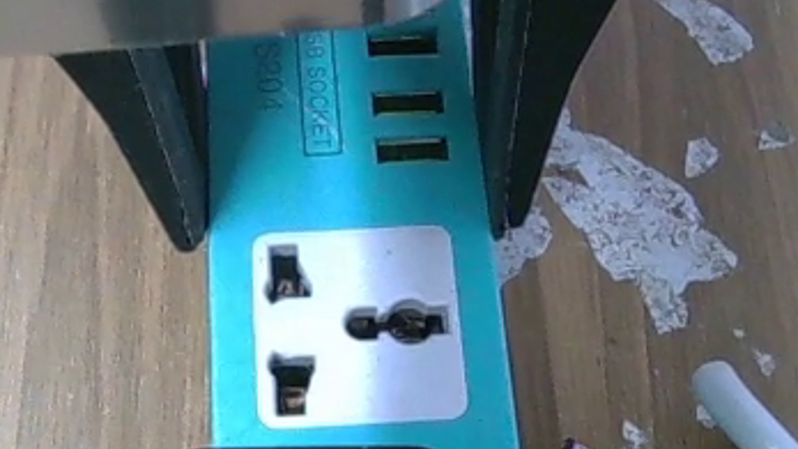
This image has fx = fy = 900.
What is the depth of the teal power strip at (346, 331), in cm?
15.1
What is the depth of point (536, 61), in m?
0.124
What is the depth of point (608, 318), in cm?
18.5
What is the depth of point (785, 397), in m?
0.182
